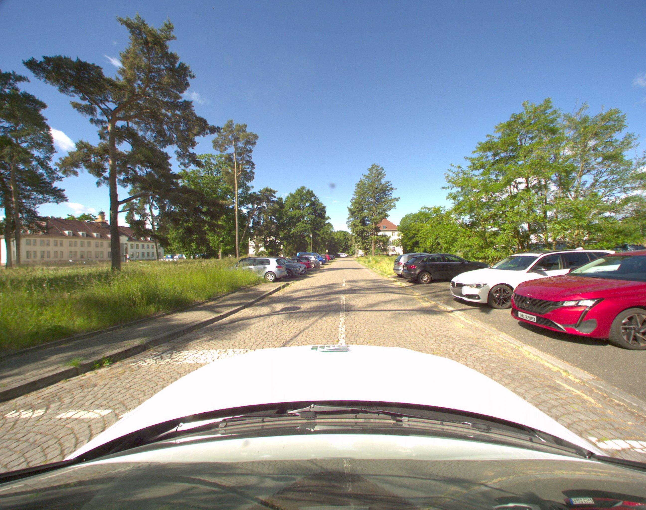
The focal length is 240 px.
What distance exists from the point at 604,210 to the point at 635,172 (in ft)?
9.21

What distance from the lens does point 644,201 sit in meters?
12.4

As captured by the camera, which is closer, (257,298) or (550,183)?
(257,298)

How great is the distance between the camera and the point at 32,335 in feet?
13.5

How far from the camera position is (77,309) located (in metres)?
5.19

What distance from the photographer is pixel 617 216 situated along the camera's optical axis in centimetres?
1472

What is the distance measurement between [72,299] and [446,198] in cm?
1872

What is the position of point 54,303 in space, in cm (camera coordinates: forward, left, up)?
(530, 598, -109)

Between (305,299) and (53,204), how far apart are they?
53.4 metres

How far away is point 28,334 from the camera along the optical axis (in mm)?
4262

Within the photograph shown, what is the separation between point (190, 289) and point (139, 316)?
7.33ft

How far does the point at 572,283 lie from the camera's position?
4.25 metres

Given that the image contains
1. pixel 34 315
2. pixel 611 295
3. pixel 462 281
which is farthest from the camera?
pixel 462 281

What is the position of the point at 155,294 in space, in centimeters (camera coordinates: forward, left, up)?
(665, 473, -112)

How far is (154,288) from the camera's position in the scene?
6.63m

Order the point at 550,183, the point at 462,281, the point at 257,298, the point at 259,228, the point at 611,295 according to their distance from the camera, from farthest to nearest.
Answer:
the point at 259,228 → the point at 550,183 → the point at 257,298 → the point at 462,281 → the point at 611,295

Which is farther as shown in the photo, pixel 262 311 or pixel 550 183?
pixel 550 183

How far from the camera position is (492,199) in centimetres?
1595

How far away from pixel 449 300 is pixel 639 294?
4.41 m

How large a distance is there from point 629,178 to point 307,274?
2025cm

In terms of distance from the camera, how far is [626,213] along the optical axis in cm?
1557

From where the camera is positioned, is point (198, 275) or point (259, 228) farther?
point (259, 228)

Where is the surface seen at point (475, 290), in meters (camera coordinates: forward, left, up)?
(6.58, -4.03, -0.99)
